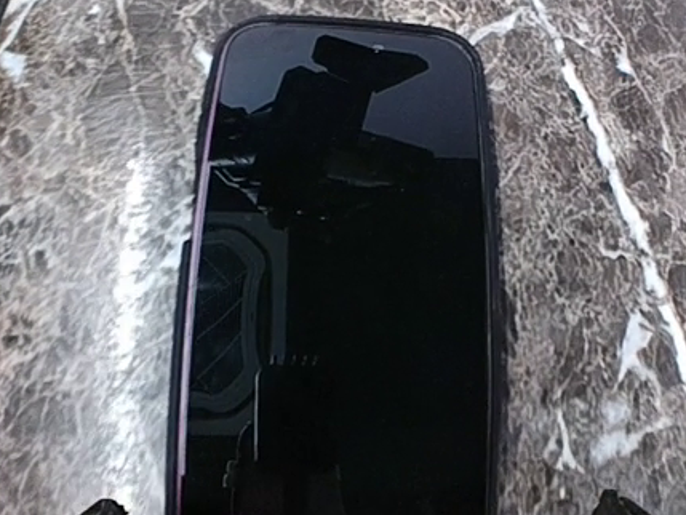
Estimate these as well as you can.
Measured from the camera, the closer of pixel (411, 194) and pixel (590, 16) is pixel (411, 194).
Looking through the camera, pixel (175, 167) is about 5.7 inches away.
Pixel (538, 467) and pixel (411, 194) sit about 3.0 inches from each other.
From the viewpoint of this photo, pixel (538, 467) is 5.0 inches away.
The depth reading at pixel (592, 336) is 5.4 inches.
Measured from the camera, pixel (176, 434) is 4.6 inches away.
